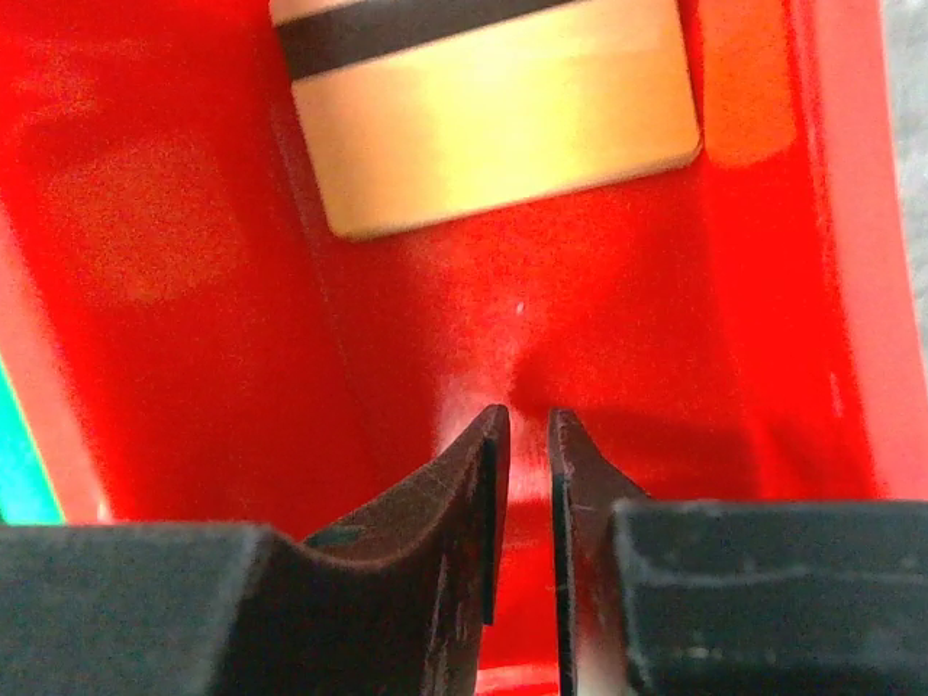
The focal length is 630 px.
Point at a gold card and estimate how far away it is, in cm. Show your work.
Position in the image: (483, 105)
Opposite edges: (301, 123), (685, 53)
Size in the image = √((685 − 301)² + (123 − 53)²) = 390 px
Actual size ≈ 8.6 cm
Distance = focal length × actual size / size in the image = 630 × 8.6 / 390 = 13.9 cm
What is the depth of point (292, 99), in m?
0.142
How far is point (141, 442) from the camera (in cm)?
10.1
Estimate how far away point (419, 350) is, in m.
0.158
